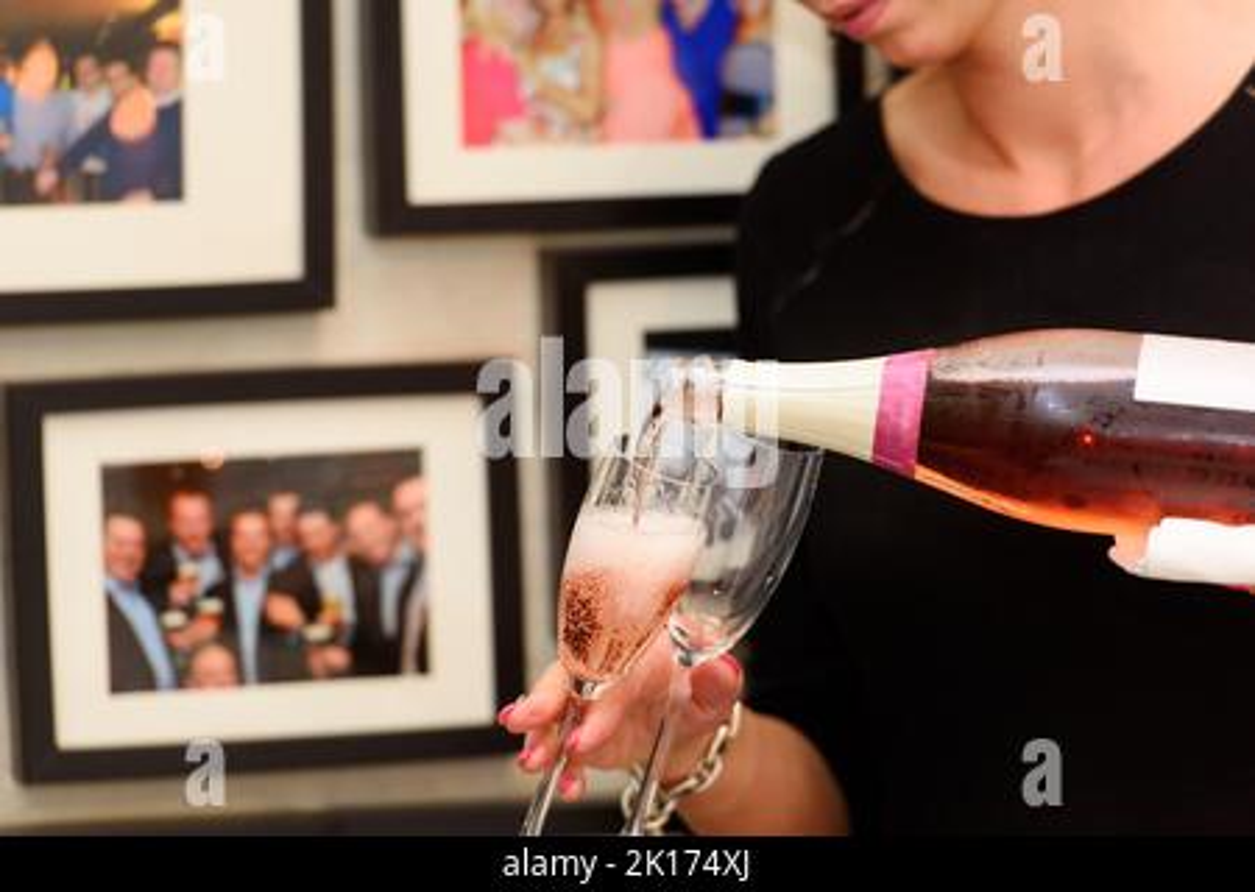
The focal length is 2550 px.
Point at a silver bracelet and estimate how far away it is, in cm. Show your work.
Location: (687, 784)
Endpoints: (626, 818), (740, 728)
Size in the image = √((740 − 626)² + (818 − 728)²) = 145 px
Actual size ≈ 7.2 cm
Distance = focal length × actual size ÷ size in the image = 2550 × 7.2 ÷ 145 = 126.6 cm
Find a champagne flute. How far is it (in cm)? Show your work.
Location: (623, 578)
Endpoints: (525, 834), (667, 455)
Size in the image = √((667 − 525)² + (834 − 455)²) = 405 px
Actual size ≈ 17.4 cm
Distance = focal length × actual size ÷ size in the image = 2550 × 17.4 ÷ 405 = 109.6 cm
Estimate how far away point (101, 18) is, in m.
1.347
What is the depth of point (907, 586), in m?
1.246
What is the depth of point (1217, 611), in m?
1.181
